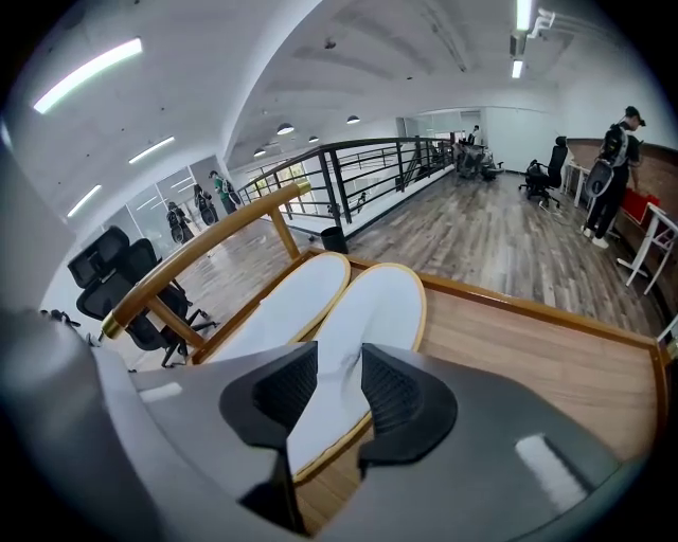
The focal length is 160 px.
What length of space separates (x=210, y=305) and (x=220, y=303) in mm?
181

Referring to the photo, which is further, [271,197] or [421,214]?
[421,214]

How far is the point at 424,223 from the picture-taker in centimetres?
167.6

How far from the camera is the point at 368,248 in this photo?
1.549m

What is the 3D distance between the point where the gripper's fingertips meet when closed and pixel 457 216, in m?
2.200

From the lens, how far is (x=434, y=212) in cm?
185.6

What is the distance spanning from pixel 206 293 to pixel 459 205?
359.2 centimetres

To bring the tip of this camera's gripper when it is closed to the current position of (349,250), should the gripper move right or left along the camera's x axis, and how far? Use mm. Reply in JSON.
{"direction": "right", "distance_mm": 105}

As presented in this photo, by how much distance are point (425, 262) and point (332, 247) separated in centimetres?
82.1

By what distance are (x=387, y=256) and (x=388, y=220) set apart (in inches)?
31.27

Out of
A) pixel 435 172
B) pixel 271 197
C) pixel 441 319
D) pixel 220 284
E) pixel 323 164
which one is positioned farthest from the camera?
pixel 435 172

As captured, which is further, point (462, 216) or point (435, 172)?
point (435, 172)

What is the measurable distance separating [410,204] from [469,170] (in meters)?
2.467

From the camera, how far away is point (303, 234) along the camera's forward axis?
225.6 centimetres

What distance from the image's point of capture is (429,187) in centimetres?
282.2

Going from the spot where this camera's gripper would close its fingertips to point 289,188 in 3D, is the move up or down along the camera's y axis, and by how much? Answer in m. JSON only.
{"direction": "up", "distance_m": 0.187}

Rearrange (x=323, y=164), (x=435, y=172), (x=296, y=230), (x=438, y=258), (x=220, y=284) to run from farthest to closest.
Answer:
(x=435, y=172) → (x=296, y=230) → (x=220, y=284) → (x=323, y=164) → (x=438, y=258)

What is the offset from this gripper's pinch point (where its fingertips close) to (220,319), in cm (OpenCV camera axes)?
(-107.9, 46.0, 111.3)

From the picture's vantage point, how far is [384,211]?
2085mm

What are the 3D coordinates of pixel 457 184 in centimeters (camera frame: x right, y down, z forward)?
(247.7, -165.7, 270.8)

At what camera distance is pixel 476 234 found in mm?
1284

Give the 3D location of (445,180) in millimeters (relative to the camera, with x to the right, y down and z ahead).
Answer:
(2492, -1949, 3096)

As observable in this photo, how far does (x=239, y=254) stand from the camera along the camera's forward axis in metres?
2.338

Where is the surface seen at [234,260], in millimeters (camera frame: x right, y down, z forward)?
(-1606, -35, 2188)

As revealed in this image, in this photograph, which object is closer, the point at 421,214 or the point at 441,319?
the point at 441,319

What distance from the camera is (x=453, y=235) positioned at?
4.475ft

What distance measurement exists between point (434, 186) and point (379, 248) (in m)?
2.489
